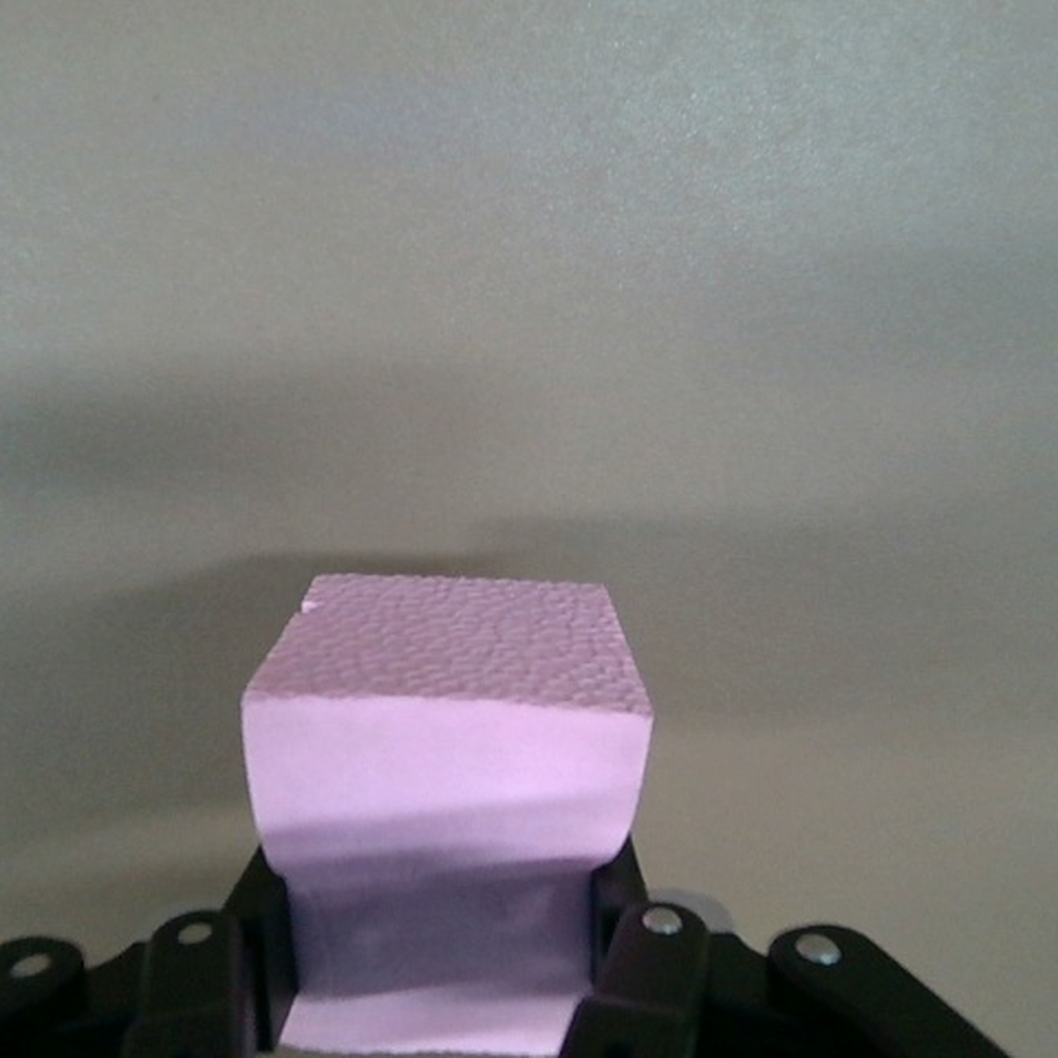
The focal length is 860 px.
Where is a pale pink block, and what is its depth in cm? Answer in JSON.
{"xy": [446, 732], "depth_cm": 11.7}
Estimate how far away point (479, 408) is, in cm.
21.9
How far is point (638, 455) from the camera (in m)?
0.226
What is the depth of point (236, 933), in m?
0.114
